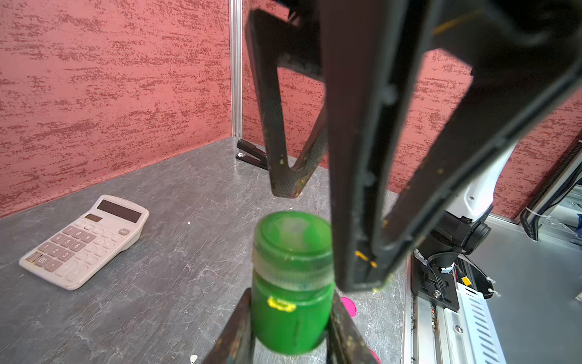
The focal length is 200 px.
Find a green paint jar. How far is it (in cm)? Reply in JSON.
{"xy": [294, 286], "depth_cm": 6.3}
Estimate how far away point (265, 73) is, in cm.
8.6
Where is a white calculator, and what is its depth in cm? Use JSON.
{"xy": [65, 261], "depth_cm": 31.6}
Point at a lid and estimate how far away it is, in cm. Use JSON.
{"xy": [292, 247], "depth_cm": 6.6}
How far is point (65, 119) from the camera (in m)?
0.448
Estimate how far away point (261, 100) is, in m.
0.088
